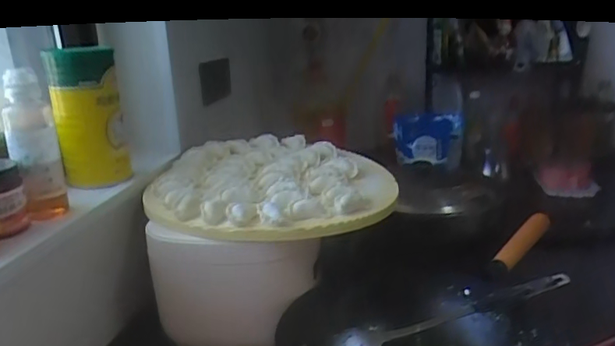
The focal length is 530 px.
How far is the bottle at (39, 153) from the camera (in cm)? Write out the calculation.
Edge pixels: (15, 68), (49, 219)
Actual span: about 20.8 cm
Span in pixels = sqrt((49 - 15)^2 + (219 - 68)^2) = 155 px
Depth = focal length * actual span / span in pixels = 530 * 20.8 / 155 = 71.1 cm
